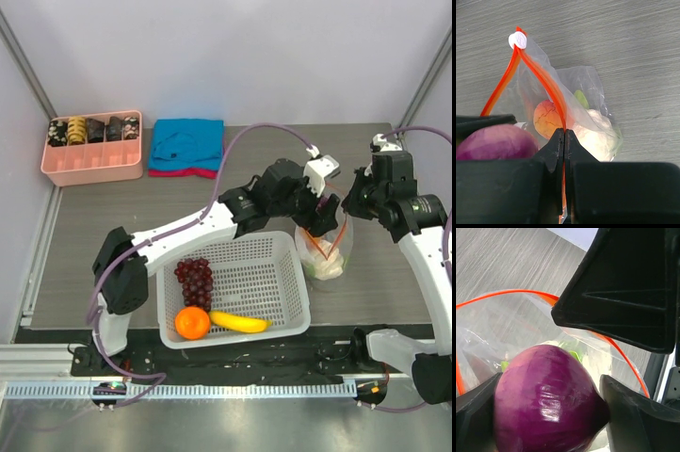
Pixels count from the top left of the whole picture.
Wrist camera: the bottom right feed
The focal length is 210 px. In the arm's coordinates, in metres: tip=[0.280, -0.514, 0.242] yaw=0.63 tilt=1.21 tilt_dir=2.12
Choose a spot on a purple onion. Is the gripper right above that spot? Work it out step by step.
Purple onion: pixel (545, 407)
Where the gripper would land: (553, 379)
Error right in the image ≈ -0.013 m
Error up in the image ≈ -0.024 m
Image right, in the arm's axes = (cos(yaw), sin(yaw)) = (cos(0.63), sin(0.63)) = (0.808, 0.589)
Image up, in the arm's axes = (-sin(yaw), cos(yaw)) = (-0.589, 0.808)
Move = error right × image right + error up × image up = -0.013 × (0.808, 0.589) + (-0.024) × (-0.589, 0.808) = (0.004, -0.027) m
Target = tip + move = (0.280, -0.514) + (0.004, -0.027) = (0.284, -0.541) m
Length of the move = √(0.004² + (-0.027)²) = 0.027 m
Lined up (within 0.02 m)? 0.027 ≥ 0.02, so no
